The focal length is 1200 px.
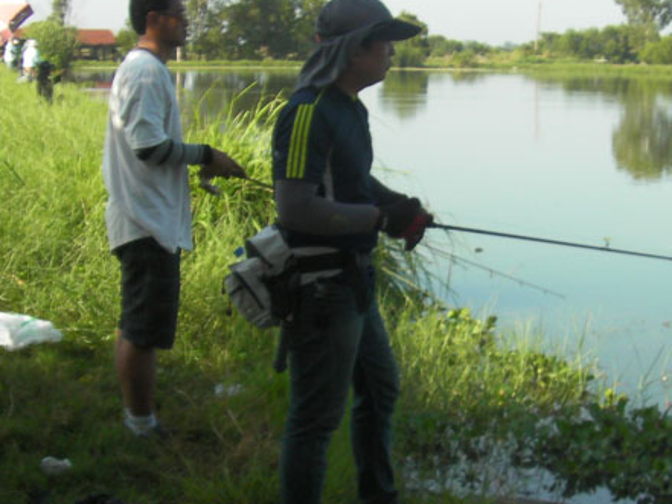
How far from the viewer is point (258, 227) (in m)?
7.26

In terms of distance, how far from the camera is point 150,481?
425 centimetres

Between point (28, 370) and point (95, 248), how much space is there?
1498mm

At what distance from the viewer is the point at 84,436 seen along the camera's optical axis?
4.53 meters

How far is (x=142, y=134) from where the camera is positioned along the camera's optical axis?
423 cm

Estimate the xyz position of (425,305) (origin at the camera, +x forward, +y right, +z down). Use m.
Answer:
(7.78, 0.59, 0.35)

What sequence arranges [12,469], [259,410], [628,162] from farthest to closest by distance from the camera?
[628,162], [259,410], [12,469]

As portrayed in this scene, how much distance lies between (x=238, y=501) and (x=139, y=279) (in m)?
0.91

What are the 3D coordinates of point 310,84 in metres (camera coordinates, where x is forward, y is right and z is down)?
(3.31, -0.07, -0.46)

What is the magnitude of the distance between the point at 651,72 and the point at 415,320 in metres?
60.6

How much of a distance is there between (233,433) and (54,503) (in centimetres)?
89

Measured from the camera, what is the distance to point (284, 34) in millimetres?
32213

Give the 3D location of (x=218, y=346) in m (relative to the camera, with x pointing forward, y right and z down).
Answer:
(5.88, -0.57, 0.46)

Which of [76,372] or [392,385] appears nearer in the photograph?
[392,385]

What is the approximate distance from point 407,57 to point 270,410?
196 feet

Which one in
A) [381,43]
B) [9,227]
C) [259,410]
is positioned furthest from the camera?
[9,227]

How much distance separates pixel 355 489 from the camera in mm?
4232

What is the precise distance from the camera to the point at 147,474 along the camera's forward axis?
4299 mm

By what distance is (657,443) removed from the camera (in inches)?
215

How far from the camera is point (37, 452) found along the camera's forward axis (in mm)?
4385

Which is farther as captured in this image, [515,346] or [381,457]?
[515,346]

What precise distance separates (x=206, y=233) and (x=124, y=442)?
2576 mm

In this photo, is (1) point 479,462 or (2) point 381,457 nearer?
(2) point 381,457
